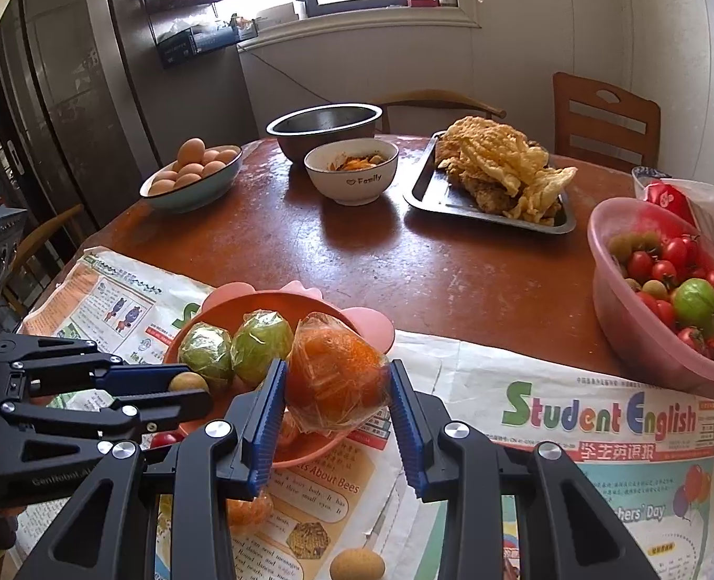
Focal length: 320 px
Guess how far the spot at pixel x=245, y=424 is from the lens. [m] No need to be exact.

0.08 m

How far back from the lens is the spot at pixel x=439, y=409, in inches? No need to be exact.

4 in

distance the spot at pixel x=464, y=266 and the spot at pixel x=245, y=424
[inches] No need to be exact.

10 in

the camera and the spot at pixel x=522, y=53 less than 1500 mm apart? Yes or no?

yes

